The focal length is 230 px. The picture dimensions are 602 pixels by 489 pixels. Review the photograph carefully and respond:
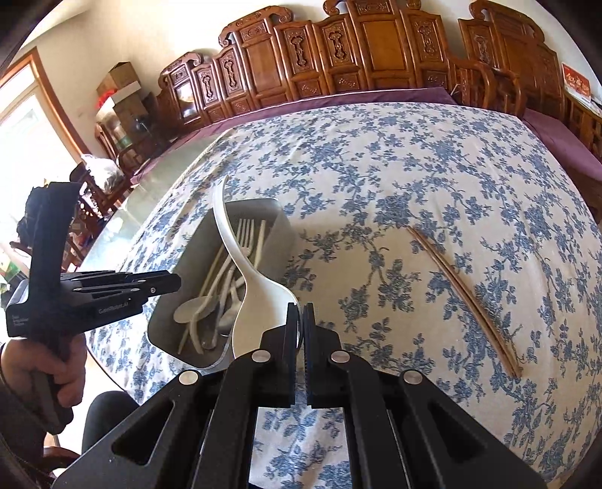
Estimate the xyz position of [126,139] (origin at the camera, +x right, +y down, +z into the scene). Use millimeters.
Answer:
(-1409, -931, 1324)

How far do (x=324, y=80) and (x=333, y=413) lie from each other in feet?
4.540

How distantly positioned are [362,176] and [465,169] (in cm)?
17.8

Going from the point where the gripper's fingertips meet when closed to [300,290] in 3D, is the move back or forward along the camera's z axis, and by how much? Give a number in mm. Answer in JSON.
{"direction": "forward", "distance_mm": 122}

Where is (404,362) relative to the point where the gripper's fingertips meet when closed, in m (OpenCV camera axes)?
(0.091, 0.059, 0.043)

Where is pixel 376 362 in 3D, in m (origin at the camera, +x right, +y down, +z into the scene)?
(0.067, 0.096, 0.181)

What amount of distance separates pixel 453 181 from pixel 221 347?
0.384 metres

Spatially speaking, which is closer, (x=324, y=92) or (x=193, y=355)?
(x=193, y=355)

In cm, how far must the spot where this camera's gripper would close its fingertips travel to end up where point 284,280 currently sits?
13.7

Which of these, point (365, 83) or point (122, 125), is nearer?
point (365, 83)

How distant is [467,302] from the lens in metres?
0.178

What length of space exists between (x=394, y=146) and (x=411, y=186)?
125 millimetres

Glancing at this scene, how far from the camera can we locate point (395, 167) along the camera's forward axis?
0.328 m

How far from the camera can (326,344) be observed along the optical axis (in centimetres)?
8.8

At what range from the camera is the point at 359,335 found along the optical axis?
20.1cm

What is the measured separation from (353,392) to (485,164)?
1.380 feet

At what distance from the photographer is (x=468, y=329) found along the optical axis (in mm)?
167

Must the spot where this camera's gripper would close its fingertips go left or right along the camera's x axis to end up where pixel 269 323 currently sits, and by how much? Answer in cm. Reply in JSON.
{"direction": "left", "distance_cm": 2.0}

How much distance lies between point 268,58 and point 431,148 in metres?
1.237

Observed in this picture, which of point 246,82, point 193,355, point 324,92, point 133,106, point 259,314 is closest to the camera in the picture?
point 259,314

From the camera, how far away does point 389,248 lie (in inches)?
9.76

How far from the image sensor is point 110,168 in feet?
4.291

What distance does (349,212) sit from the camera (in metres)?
0.300

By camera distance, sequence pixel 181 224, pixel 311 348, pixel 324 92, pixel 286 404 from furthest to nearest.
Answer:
pixel 324 92 > pixel 181 224 > pixel 311 348 > pixel 286 404

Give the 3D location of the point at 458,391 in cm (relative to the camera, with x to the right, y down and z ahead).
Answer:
(13.6, 11.8, 13.8)

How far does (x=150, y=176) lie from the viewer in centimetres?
74.7

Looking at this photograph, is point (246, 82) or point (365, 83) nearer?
point (365, 83)
